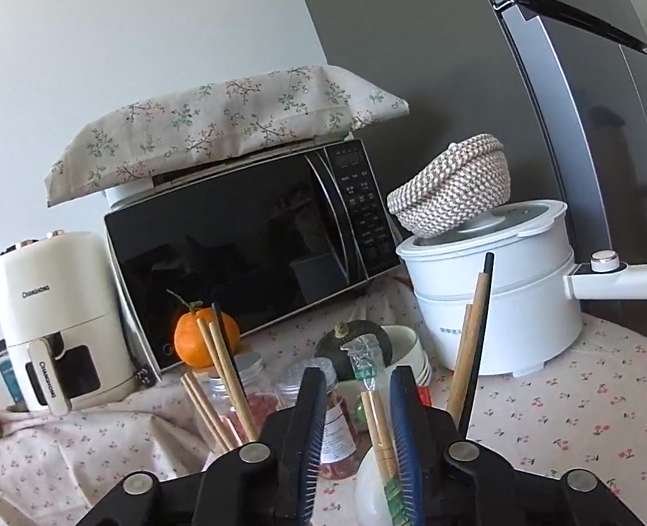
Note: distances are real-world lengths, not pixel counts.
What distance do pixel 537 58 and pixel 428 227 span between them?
337 millimetres

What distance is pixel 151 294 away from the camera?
1.697 feet

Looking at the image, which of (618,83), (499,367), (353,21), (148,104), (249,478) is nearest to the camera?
(249,478)

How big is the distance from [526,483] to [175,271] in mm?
536

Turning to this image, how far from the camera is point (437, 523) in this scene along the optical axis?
0.06m

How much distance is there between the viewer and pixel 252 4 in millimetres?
912

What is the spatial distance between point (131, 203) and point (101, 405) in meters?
0.32

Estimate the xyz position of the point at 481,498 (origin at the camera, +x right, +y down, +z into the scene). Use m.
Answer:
(0.029, 0.044, 0.059)

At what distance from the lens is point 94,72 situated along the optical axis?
2.521 ft

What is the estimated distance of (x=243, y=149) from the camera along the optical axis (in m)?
0.57

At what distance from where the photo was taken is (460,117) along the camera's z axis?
661mm

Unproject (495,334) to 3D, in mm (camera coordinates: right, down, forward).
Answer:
(193, 81, 404)

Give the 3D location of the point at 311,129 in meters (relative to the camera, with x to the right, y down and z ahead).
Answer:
(-0.022, -0.213, 0.599)

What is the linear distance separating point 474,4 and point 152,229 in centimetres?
63.3

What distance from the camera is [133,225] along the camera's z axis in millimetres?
508

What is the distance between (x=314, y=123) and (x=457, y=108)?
279 mm

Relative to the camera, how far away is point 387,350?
465 mm

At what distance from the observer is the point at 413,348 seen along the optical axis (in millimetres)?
429

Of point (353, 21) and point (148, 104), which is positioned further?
point (353, 21)

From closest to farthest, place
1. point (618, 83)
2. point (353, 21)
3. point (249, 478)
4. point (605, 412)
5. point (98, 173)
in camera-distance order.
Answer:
point (249, 478) < point (605, 412) < point (98, 173) < point (618, 83) < point (353, 21)

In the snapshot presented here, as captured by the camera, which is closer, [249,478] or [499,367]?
[249,478]

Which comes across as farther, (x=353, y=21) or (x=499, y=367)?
(x=353, y=21)

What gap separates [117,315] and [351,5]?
2.769 feet
